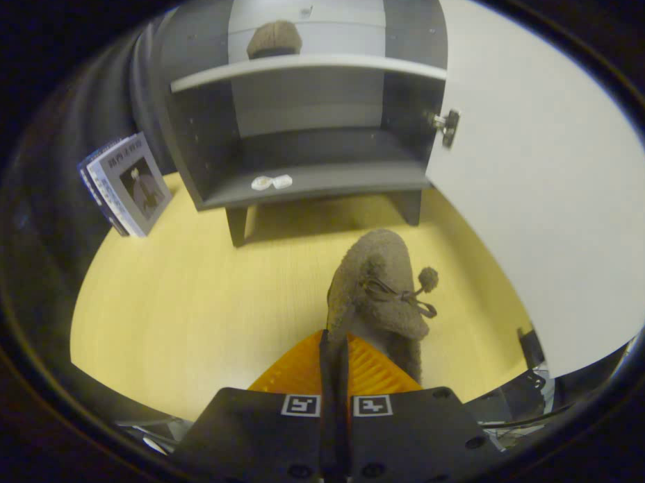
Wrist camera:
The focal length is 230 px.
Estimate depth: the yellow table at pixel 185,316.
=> ~295 mm.
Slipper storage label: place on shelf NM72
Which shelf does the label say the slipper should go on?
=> NM72
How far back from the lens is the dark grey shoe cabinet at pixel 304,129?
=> ~503 mm.
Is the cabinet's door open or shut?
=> The cabinet's door is open.
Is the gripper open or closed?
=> closed or nearly closed
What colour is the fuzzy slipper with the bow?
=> greyish brown
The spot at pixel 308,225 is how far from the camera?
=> ~417 mm.
